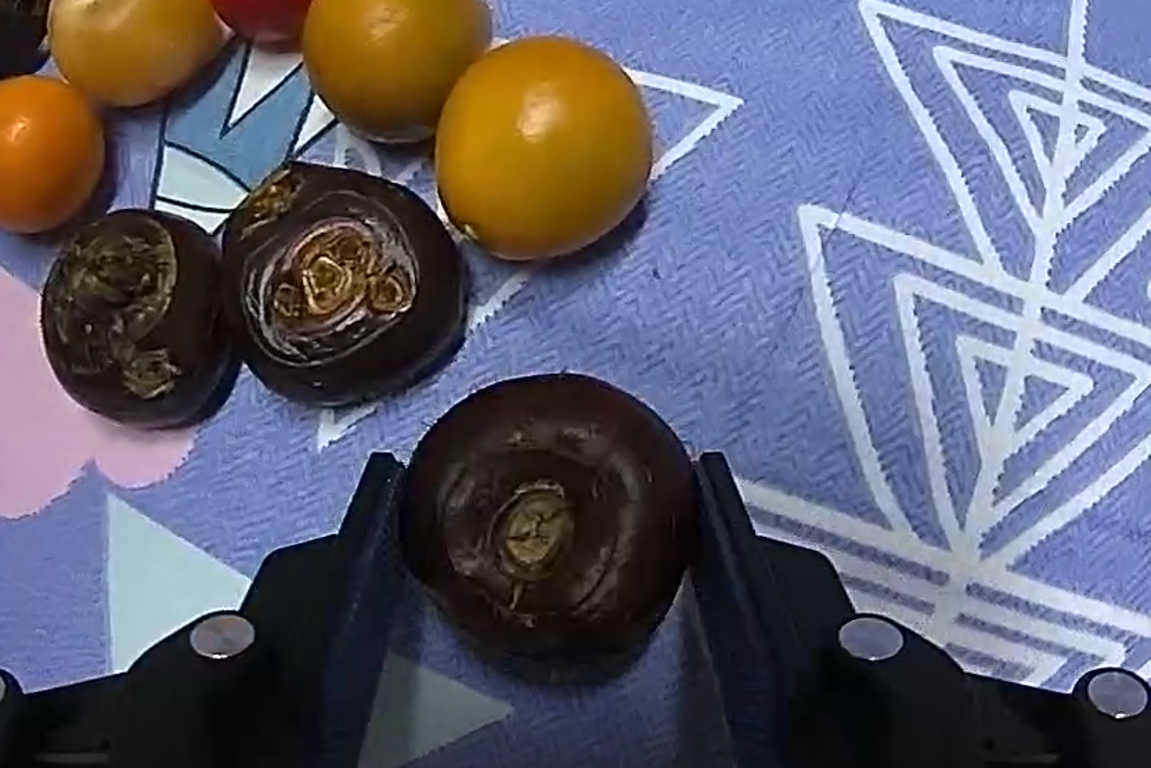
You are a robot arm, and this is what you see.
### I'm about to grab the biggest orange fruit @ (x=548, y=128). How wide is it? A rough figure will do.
3 cm

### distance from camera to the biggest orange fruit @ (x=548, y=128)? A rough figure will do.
13 cm

